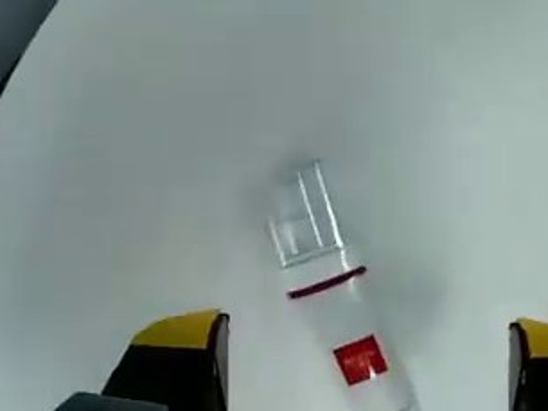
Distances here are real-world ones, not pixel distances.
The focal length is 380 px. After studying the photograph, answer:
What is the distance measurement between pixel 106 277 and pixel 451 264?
14.8 centimetres

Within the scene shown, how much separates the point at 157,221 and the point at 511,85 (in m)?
0.17

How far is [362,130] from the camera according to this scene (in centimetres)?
15.1

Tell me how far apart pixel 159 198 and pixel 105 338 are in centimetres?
7.0

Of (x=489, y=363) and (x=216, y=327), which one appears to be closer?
(x=216, y=327)

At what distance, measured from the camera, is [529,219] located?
14.4 centimetres

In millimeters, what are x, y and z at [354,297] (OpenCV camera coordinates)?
(25, 30, 119)

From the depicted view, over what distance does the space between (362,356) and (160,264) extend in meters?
0.09

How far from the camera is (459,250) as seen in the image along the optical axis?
146 millimetres

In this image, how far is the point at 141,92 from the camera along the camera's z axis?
0.16 metres

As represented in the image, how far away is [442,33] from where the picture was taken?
0.15 meters

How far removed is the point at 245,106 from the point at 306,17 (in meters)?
0.05

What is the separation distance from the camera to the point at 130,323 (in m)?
0.15

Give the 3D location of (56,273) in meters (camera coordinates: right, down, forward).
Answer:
(-0.104, 0.035, 0.157)

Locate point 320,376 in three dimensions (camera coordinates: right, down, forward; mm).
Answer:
(16, 72, 148)

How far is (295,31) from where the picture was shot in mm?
154

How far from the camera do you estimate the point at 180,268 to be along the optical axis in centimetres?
15.3

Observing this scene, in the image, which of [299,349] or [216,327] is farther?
[299,349]

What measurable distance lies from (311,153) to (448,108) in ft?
0.21

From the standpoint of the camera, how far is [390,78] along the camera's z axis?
0.15 meters

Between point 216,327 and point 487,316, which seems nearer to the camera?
point 216,327
